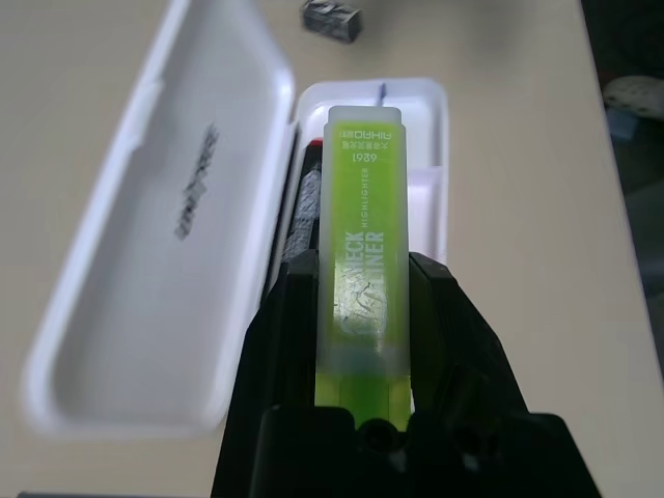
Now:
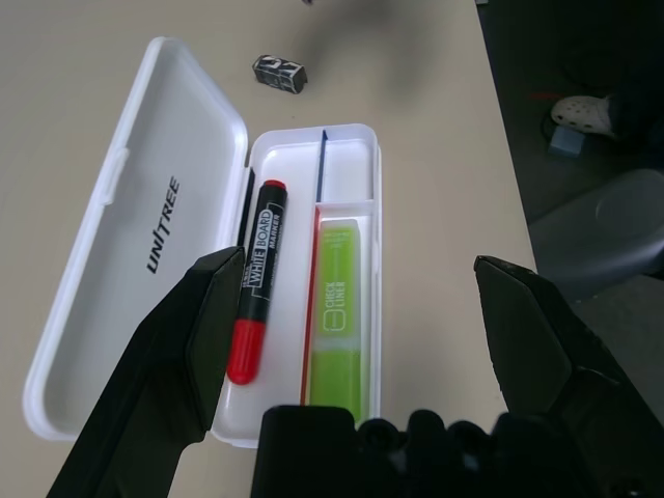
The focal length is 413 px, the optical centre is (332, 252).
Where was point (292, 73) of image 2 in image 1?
[346, 18]
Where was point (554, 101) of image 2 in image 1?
[607, 80]
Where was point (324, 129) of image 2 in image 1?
[382, 83]
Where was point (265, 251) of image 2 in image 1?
[310, 220]
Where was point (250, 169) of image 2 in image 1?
[296, 125]
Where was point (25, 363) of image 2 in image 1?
[38, 327]
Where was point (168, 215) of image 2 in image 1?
[206, 168]
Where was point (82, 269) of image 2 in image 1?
[102, 225]
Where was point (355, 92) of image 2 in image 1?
[417, 45]
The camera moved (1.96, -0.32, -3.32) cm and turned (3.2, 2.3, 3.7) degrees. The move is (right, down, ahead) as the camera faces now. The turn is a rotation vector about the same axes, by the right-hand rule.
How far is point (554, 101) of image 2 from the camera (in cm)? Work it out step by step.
Same point in image 1: (607, 80)
Lens distortion: small
With the camera's turn undone = (607, 80) rotated by (-3.2, -2.3, -3.7) degrees = (568, 94)
Parallax in x = 568 − 554 = 14 px
Pixels from centre = 568 − 332 = 236 px
Depth = (focal length × move right − pixels from centre × move ahead) ÷ parallax = (413 × 1.96 − 236 × (-3.32)) ÷ 14 = (809.48 − (-783.52)) ÷ 14 = 1593 ÷ 14 = 113.8 cm
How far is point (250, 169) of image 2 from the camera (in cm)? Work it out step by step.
Same point in image 1: (296, 125)
Lens distortion: small
With the camera's turn undone = (296, 125) rotated by (-3.2, -2.3, -3.7) degrees = (273, 152)
Parallax in x = 273 − 250 = 23 px
Pixels from centre = 273 − 332 = -59 px
Depth = (focal length × move right − pixels from centre × move ahead) ÷ parallax = (413 × 1.96 − (-59) × (-3.32)) ÷ 23 = (809.48 − 195.88) ÷ 23 = 613.6 ÷ 23 = 26.7 cm
